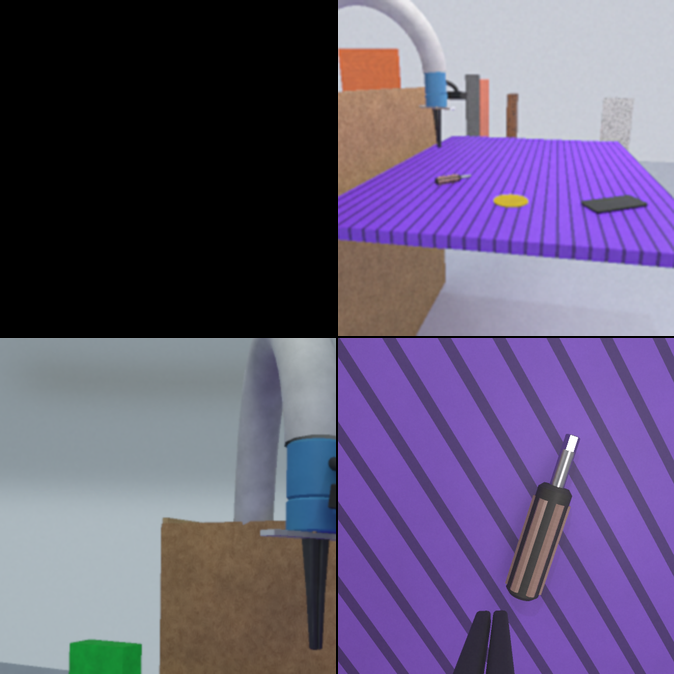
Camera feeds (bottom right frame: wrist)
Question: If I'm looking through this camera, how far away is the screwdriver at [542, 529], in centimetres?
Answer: 21 centimetres

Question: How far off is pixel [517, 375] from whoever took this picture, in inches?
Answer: 9 inches

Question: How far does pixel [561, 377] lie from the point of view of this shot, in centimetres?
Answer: 22 centimetres

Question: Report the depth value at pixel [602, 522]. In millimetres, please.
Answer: 238 millimetres

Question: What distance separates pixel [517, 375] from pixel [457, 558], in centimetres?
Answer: 13 centimetres

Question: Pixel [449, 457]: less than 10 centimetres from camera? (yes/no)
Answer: no

